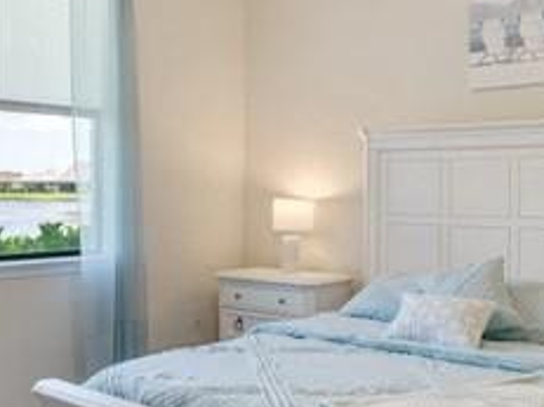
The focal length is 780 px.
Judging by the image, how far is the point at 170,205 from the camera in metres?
4.50

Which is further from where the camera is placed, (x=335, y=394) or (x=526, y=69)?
(x=526, y=69)

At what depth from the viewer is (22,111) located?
149 inches

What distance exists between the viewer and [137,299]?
4.08 m

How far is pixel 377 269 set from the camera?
4260mm

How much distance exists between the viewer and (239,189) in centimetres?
501

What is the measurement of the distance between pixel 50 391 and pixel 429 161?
2308 millimetres

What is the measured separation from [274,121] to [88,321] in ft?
5.70

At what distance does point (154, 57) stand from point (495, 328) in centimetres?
234

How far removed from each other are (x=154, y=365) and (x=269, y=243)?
2256 millimetres

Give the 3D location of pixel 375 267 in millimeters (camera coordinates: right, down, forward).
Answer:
(544, 335, 4270)

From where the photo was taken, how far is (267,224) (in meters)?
4.95

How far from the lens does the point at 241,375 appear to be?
2614 mm

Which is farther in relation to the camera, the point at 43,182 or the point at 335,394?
the point at 43,182

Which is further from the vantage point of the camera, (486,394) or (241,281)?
(241,281)

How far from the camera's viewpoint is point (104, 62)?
3998 mm

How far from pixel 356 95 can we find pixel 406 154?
567mm

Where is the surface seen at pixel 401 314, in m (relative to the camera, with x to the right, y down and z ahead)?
(0.51, 0.44, 3.22)

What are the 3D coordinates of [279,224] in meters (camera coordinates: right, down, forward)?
(0.03, 0.12, 4.52)

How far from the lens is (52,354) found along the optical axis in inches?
154

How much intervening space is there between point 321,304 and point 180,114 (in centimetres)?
136
